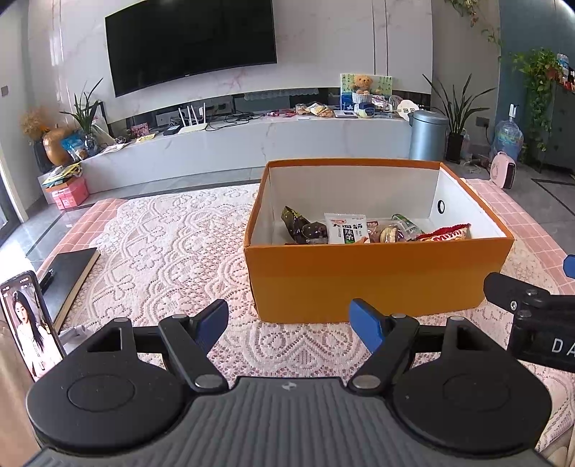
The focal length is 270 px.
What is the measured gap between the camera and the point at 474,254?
23.1cm

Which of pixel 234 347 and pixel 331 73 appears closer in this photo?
pixel 234 347

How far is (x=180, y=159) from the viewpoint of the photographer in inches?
65.52

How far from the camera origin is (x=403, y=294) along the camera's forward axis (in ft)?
0.871

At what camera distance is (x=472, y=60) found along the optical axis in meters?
1.431

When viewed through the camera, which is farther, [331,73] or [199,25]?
[331,73]

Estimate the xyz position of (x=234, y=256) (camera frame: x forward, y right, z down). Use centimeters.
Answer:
(40.6, -8.4, 2.5)

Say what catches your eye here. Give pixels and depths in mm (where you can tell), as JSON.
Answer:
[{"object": "black book", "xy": [67, 277], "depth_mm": 360}, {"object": "clear-wrapped brownish snack", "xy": [390, 232]}, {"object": "open orange box", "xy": [377, 277], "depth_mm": 250}, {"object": "phone", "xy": [31, 327]}, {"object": "dark crinkled packet", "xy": [297, 225], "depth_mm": 393}, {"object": "lace cloth", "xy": [173, 244]}]

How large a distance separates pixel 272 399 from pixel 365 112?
1822 mm

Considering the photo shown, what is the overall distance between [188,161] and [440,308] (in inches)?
68.90

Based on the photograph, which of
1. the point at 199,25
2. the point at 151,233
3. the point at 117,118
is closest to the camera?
the point at 151,233

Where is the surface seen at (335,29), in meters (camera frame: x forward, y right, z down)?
(1.381, 0.319, -1.432)

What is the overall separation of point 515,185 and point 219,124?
220.2 centimetres

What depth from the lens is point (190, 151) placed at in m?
1.639

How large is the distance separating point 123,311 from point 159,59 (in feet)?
5.924

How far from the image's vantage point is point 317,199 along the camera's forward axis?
0.430 m

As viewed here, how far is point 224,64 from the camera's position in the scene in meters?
1.449

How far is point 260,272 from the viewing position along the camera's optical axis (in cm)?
25.2
